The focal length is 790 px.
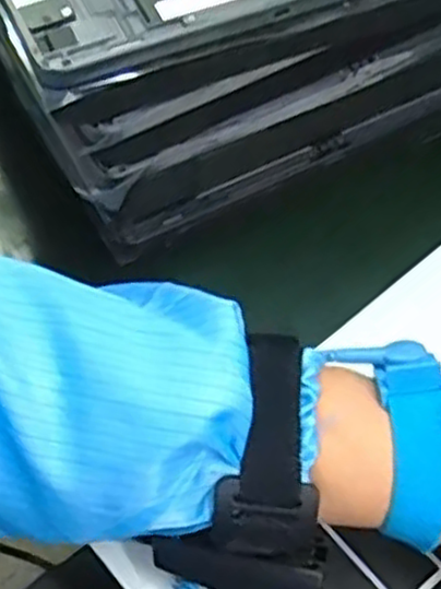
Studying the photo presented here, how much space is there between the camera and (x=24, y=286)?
268 mm

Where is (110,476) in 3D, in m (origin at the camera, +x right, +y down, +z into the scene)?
(-0.036, 0.060, 0.252)

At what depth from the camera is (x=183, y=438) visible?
0.25 metres

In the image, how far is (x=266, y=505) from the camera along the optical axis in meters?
0.26

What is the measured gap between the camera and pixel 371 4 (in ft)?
0.99

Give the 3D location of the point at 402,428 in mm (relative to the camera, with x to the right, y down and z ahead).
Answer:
(62, 47, 270)

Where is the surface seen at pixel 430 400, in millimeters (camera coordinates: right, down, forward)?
(72, 37, 270)

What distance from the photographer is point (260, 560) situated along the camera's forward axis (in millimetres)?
300

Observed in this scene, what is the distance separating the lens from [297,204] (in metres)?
0.42

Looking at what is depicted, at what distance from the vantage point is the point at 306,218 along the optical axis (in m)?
0.43

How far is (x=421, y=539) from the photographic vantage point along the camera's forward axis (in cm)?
26.7

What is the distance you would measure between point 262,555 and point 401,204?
0.727 feet

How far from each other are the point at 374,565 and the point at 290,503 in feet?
0.33

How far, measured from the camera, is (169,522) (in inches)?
10.30

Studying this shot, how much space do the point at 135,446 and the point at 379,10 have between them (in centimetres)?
18.4
